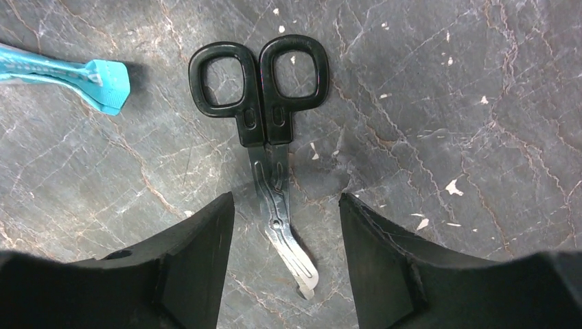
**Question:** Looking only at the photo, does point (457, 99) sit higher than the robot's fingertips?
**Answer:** yes

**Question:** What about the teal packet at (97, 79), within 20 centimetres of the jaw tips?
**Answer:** yes

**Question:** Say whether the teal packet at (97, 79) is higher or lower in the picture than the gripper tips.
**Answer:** higher

